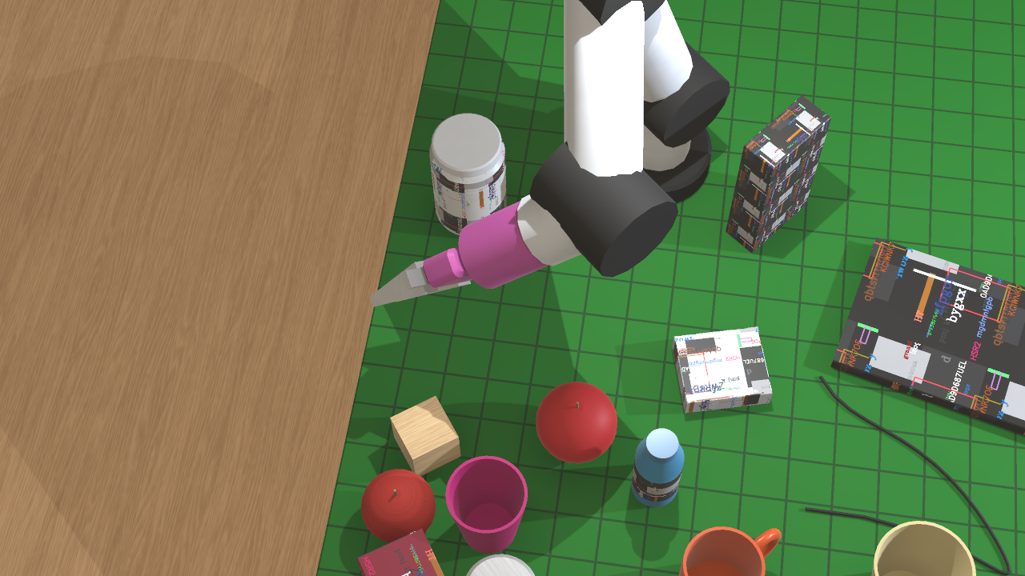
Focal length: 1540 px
Input: Need depth of the bottle at (657, 468) from the camera.
Output: ~4.7 ft.
Input: depth from camera for the surface at (92, 382)
Output: ~8.2 ft.
Input: Give me the range from the camera to the box at (777, 173).
Output: ~4.9 ft.
Input: Can you tell how far the jar at (467, 170) is from the camera?
Output: ~5.0 ft.
Input: Depth estimate for the block at (426, 436), please.
Output: ~4.9 ft.
Input: Estimate how far from the lens the surface at (399, 496) is.
Output: ~4.7 ft.
Input: Quick one: depth of the surface at (387, 171)?
Output: ~8.8 ft.
Input: Now find how far the box at (777, 173) is from the bottle at (657, 468).
Output: ~1.0 ft.
